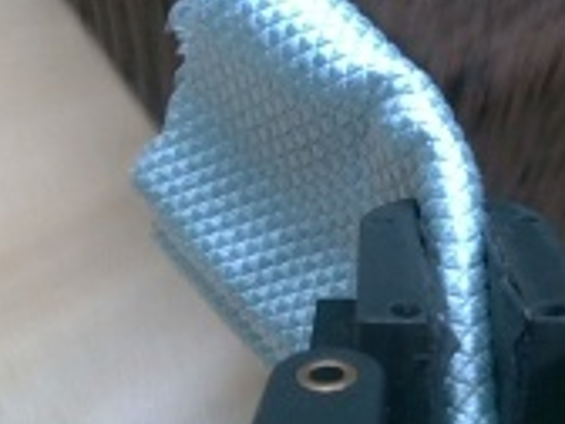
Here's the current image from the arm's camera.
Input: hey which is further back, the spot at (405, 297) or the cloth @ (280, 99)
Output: the cloth @ (280, 99)
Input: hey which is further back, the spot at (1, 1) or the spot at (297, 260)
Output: the spot at (1, 1)
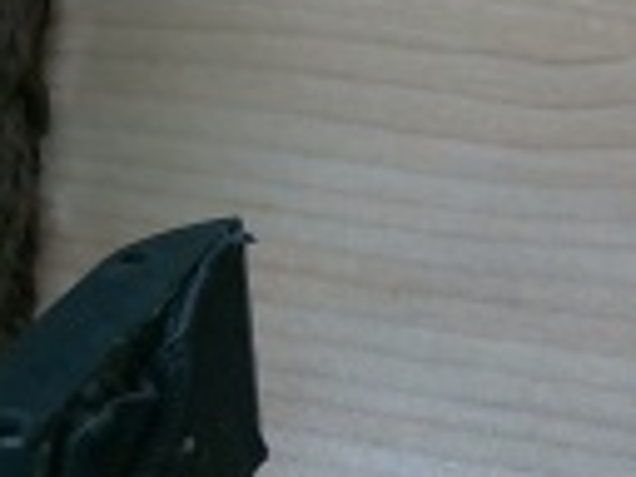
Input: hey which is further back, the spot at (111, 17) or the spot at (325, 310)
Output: the spot at (111, 17)
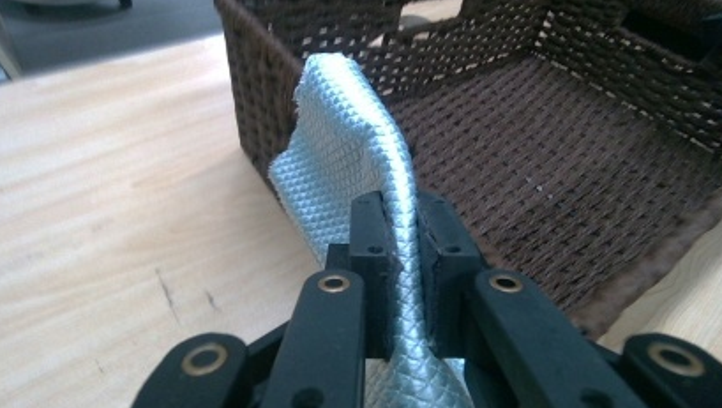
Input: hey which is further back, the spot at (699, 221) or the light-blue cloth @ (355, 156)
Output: the spot at (699, 221)
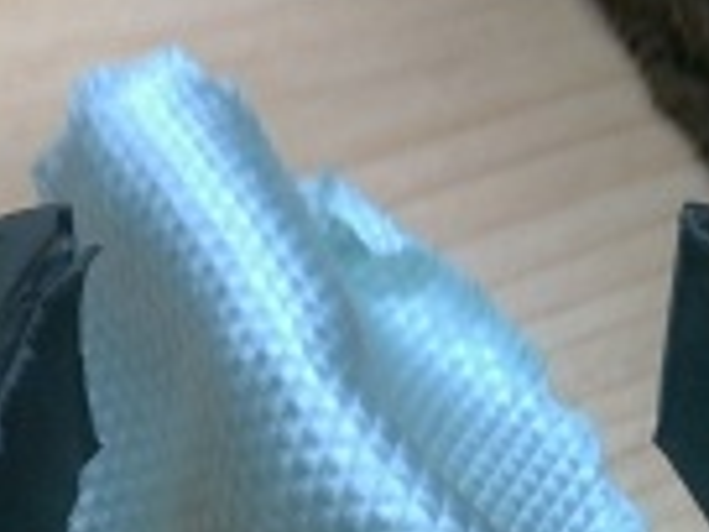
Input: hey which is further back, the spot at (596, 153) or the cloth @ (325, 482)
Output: the spot at (596, 153)
